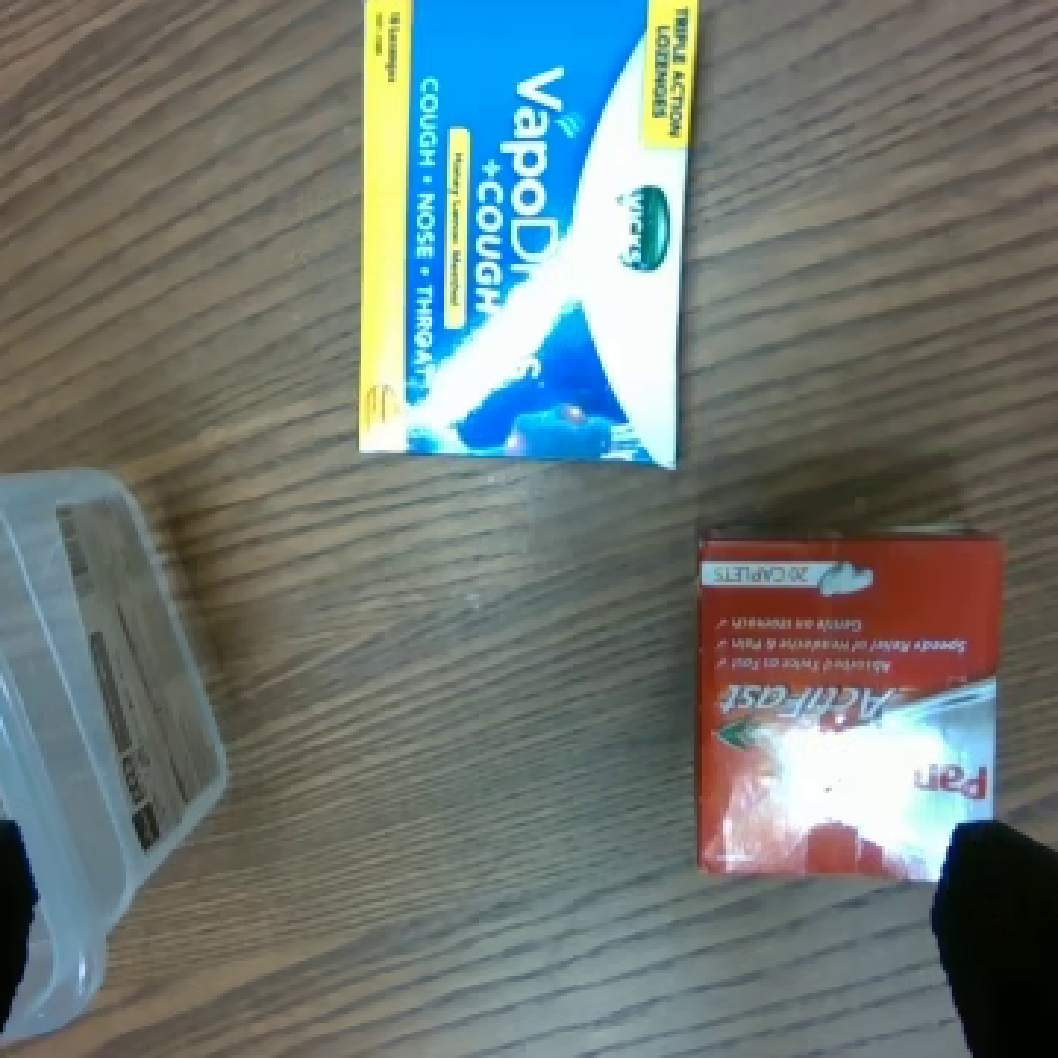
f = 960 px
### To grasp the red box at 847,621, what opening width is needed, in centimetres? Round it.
7 centimetres

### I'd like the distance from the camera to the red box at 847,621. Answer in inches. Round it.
9 inches

